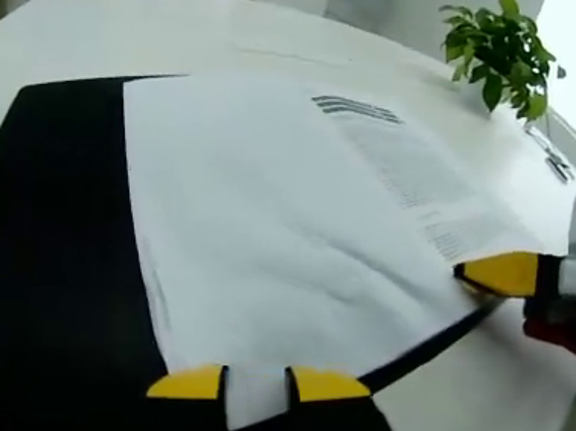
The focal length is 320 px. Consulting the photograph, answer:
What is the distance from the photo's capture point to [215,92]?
28.7 centimetres

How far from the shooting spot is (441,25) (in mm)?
2193

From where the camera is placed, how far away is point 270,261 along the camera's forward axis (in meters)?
0.166

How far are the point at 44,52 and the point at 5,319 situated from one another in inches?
14.25

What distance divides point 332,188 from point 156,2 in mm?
686

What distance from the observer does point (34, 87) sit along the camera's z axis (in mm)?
220

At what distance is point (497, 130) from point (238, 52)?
2.205ft

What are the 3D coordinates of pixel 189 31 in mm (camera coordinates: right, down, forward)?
(-151, -300, 440)

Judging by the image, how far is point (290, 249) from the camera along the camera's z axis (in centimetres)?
17.5

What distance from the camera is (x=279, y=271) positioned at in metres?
0.163

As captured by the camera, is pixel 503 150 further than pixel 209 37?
Yes

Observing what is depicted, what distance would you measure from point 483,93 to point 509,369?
2.478ft

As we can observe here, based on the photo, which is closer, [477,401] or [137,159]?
[477,401]

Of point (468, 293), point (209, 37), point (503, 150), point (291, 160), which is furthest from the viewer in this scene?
point (503, 150)

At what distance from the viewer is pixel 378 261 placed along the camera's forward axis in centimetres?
18.8

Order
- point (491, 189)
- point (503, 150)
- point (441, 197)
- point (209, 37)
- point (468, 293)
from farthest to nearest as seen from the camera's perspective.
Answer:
1. point (503, 150)
2. point (209, 37)
3. point (491, 189)
4. point (441, 197)
5. point (468, 293)

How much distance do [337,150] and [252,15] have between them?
1.923ft

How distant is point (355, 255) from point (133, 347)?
0.130 metres

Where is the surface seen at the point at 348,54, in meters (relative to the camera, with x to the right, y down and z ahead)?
(0.135, -0.342, 0.615)

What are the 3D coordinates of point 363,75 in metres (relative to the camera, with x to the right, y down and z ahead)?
(0.137, -0.246, 0.519)

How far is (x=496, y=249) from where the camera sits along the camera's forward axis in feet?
0.794

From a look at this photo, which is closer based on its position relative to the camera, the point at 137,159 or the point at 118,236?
the point at 118,236

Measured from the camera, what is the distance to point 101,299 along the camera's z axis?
123 mm
